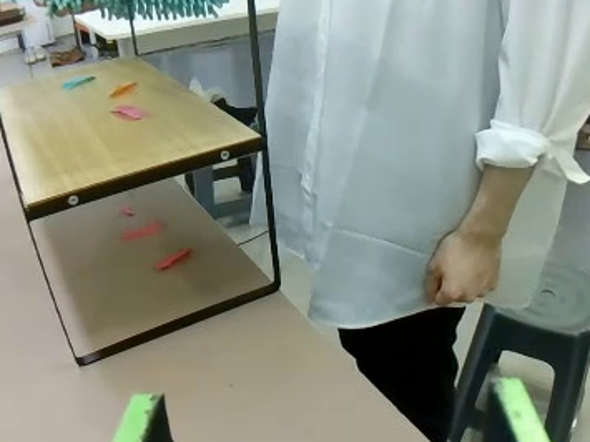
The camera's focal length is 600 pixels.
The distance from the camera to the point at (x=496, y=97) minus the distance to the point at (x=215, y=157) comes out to 12.5 centimeters.
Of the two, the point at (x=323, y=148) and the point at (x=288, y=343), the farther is the point at (x=323, y=148).
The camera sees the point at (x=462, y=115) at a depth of 61.5 centimeters.
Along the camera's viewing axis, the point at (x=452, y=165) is 64.1 centimeters out.
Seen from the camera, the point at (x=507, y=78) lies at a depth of 56.8 centimeters.
